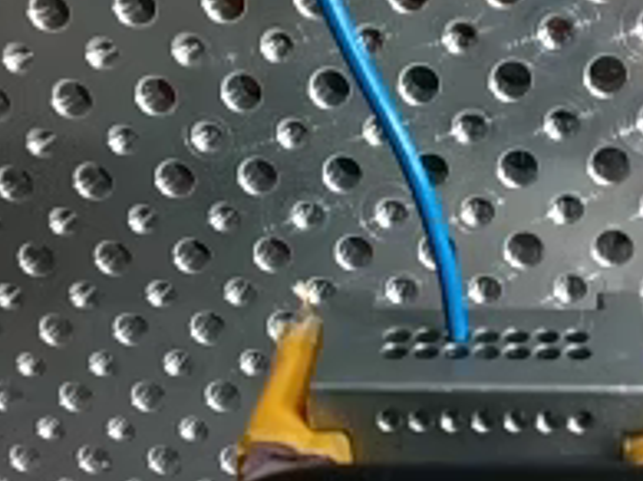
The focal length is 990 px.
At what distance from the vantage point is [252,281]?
245 mm

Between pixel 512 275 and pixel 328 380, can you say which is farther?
pixel 512 275

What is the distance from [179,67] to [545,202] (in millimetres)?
86

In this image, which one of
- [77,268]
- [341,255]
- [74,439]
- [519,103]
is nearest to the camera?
[519,103]

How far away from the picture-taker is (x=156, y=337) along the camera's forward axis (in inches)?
10.22

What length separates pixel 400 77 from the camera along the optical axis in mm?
213

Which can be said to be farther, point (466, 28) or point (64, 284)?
point (64, 284)

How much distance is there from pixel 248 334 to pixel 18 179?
6.6 centimetres

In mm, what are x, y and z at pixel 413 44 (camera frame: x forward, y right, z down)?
(209, 19, -42)

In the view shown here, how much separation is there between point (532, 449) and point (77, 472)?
202mm

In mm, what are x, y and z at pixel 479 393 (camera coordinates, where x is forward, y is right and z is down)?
(109, 17, 17)

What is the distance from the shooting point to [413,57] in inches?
8.27

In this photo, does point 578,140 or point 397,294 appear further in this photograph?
point 397,294

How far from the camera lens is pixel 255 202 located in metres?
0.235

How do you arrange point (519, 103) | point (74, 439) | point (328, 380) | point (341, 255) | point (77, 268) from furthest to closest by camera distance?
1. point (74, 439)
2. point (77, 268)
3. point (341, 255)
4. point (519, 103)
5. point (328, 380)

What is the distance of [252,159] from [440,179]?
0.142 feet

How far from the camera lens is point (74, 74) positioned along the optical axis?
0.233m

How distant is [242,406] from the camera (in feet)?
0.862

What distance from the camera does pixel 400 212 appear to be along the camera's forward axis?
0.755 ft

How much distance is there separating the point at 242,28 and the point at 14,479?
0.494 ft

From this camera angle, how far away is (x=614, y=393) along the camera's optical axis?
106 millimetres

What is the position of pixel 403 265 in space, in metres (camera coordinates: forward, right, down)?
(0.232, 0.019, 0.006)

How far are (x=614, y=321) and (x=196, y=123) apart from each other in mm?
134
